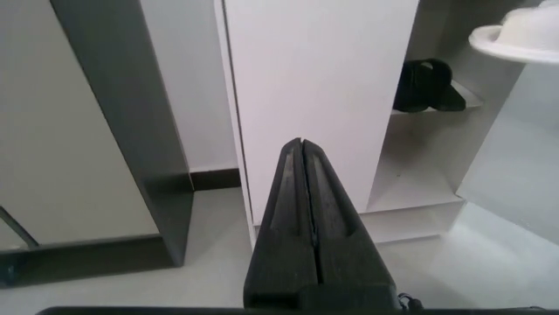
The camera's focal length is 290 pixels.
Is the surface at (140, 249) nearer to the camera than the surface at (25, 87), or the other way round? surface at (25, 87)
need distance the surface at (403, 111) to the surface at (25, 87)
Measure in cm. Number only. 58
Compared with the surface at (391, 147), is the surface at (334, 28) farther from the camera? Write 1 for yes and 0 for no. 0
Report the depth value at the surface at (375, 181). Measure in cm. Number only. 68
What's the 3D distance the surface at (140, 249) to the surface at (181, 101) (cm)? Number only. 36
